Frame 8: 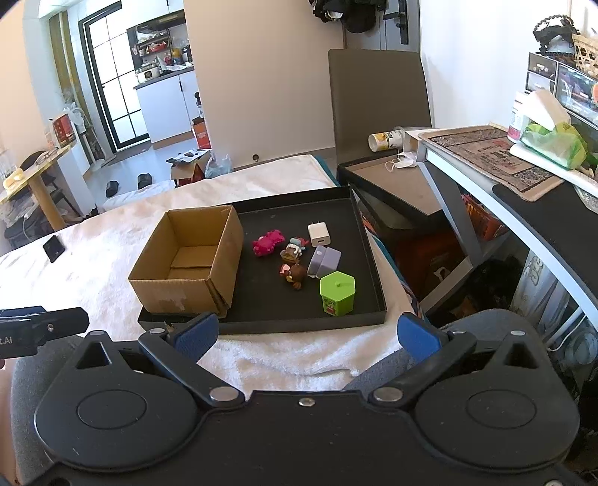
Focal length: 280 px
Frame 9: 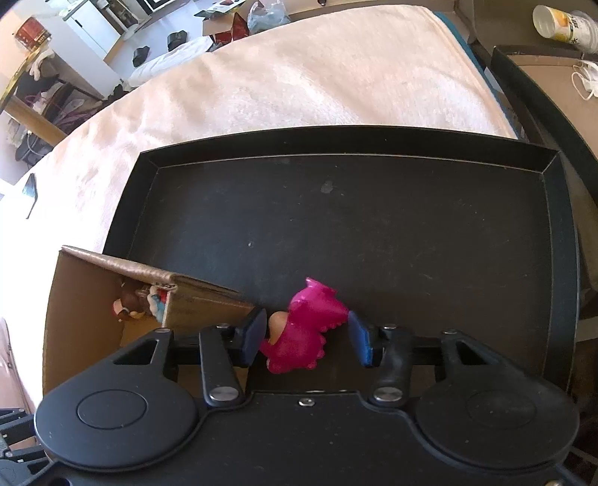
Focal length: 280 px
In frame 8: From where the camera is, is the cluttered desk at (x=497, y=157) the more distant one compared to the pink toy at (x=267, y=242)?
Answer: No.
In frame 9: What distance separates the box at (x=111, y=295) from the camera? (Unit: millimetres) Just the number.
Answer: 215
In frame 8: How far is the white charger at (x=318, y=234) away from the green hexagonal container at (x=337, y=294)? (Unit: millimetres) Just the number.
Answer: 175
